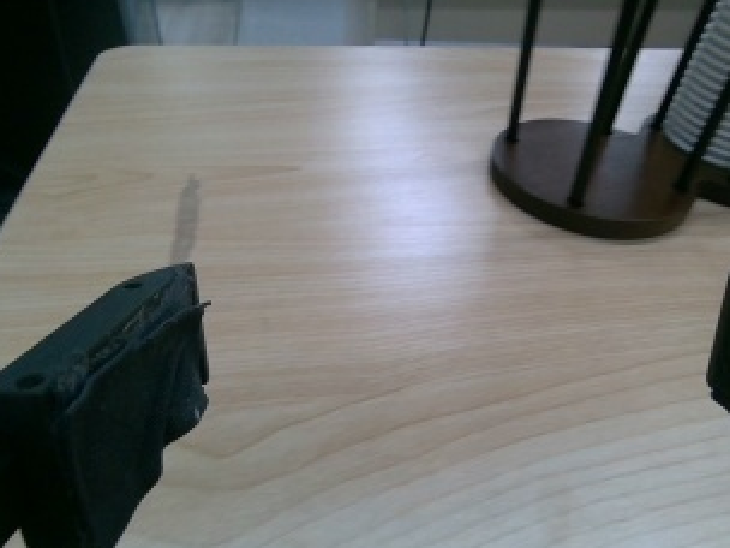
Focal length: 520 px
> Depth reading at the spot at pixel x=517, y=289? Answer in a sentence.
From the viewpoint of this photo, the spot at pixel x=517, y=289 is 21.1 centimeters away.
> hey which is further back, the spot at pixel x=351, y=371 or the spot at pixel x=378, y=267
Answer in a sentence.
For the spot at pixel x=351, y=371 versus the spot at pixel x=378, y=267, the deeper object is the spot at pixel x=378, y=267.
> the spot at pixel x=493, y=479 or the spot at pixel x=423, y=164 nearer to camera
Answer in a sentence.
Comparing how far the spot at pixel x=493, y=479 and the spot at pixel x=423, y=164 are from the camera, the nearer is the spot at pixel x=493, y=479.
